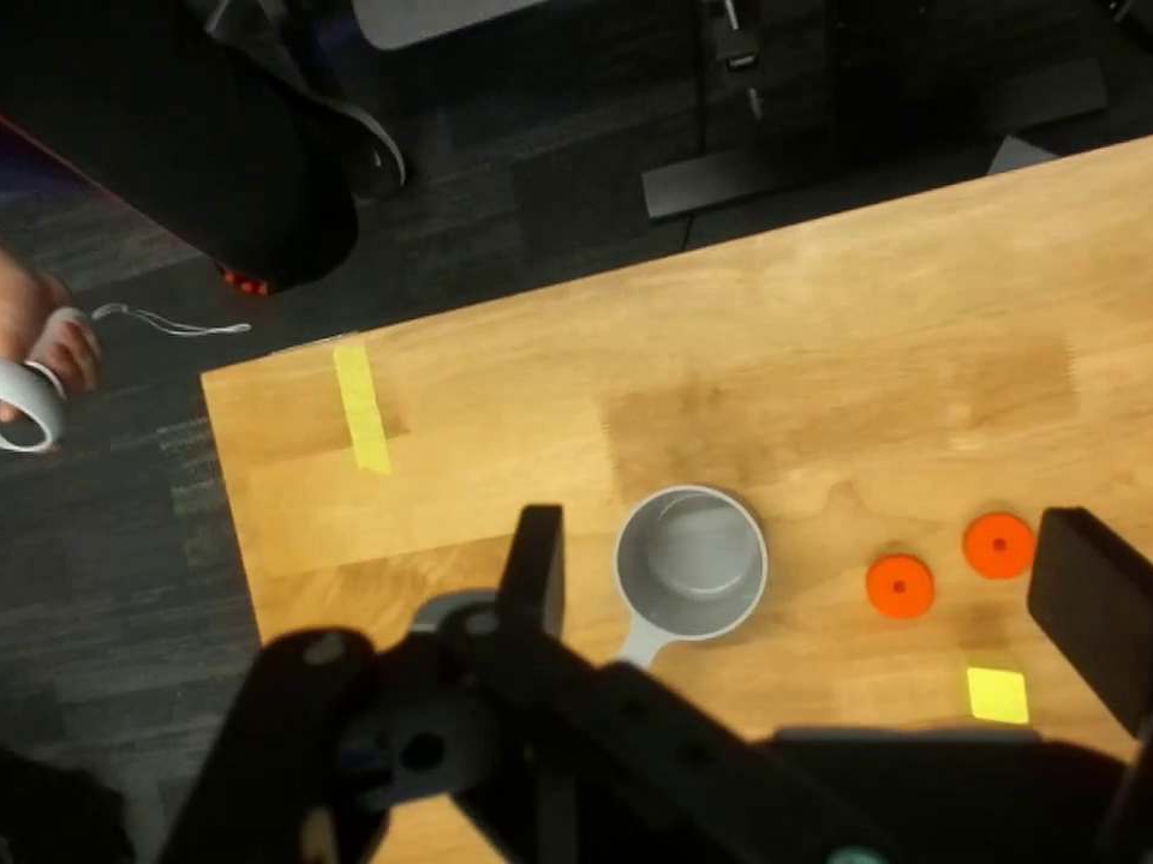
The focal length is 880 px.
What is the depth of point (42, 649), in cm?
159.6
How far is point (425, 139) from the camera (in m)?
1.356
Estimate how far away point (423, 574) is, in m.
0.589
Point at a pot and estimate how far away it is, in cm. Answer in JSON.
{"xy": [693, 562], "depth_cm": 54.3}
